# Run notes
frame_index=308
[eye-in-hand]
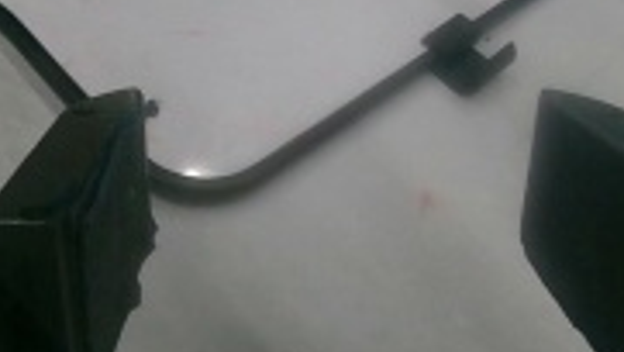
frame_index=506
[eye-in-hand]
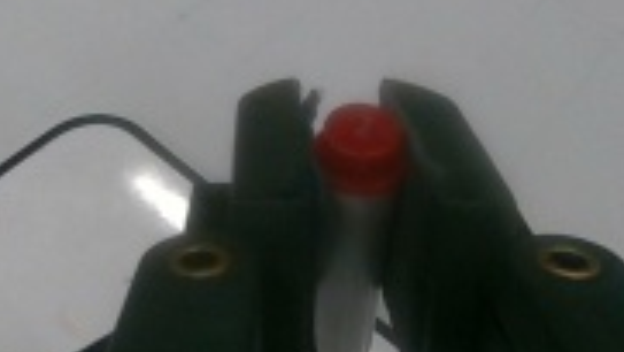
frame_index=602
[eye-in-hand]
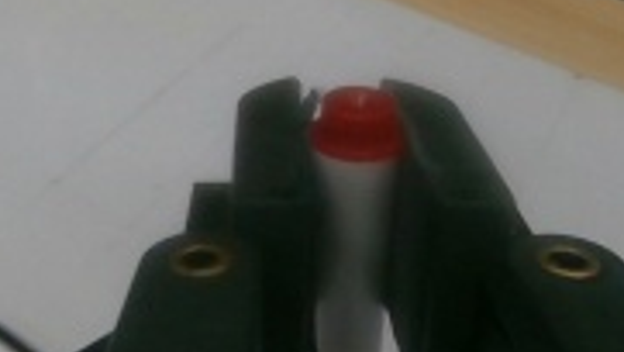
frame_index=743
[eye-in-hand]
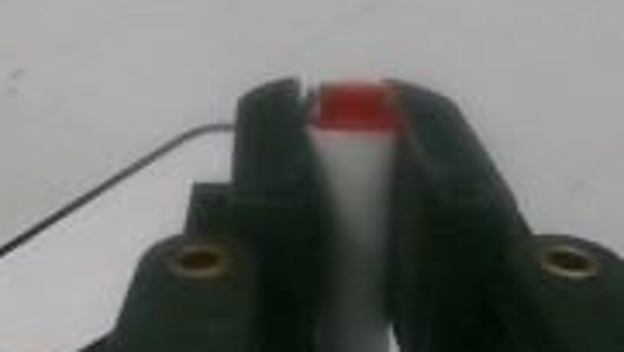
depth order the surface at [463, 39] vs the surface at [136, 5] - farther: The surface at [136, 5].
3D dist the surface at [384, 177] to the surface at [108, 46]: 10 inches.
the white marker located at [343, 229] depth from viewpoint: 4 inches.
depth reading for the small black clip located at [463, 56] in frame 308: 7 inches.
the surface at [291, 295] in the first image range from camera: 6 inches.
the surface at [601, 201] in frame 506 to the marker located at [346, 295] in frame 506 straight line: 6 inches.
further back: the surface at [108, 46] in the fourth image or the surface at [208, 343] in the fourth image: The surface at [108, 46] in the fourth image.
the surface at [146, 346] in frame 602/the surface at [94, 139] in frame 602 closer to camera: The surface at [146, 346] in frame 602.
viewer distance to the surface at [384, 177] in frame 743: 4 inches.
